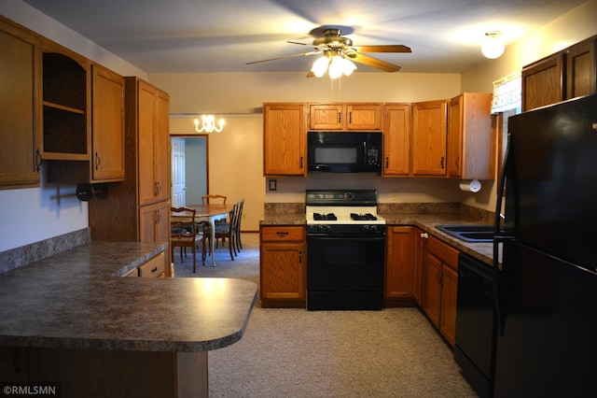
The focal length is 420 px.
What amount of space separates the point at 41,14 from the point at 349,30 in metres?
2.09

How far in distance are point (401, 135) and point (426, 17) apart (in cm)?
155

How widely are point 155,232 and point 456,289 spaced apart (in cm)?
239

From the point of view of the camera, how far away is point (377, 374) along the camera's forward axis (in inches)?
110

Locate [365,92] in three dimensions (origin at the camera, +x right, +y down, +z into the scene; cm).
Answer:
(71, -113, 446)

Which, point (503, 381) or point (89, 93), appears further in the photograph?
point (89, 93)

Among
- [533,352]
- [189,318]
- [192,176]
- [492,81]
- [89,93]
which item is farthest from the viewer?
[192,176]

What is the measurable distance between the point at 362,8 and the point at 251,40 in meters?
1.02

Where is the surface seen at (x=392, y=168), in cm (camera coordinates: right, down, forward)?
(96, -31, 427)

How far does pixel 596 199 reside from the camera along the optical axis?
1447mm

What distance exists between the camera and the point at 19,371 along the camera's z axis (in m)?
1.63

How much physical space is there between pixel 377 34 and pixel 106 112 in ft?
6.81

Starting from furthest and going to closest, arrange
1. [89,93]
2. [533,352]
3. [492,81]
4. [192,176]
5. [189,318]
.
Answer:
[192,176] > [492,81] > [89,93] > [533,352] > [189,318]

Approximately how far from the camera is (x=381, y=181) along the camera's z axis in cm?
455

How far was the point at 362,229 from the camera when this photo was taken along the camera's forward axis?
3891 millimetres

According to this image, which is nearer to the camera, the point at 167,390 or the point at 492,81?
the point at 167,390

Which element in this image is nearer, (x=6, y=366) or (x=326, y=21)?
(x=6, y=366)

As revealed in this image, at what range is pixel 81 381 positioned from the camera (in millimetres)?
1604

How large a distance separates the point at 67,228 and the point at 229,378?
1.53 meters

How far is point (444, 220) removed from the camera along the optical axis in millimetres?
4055

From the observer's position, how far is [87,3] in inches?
101

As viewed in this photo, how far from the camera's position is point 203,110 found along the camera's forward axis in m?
4.57

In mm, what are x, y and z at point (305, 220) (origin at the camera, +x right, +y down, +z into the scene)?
(67, 209, 3988)
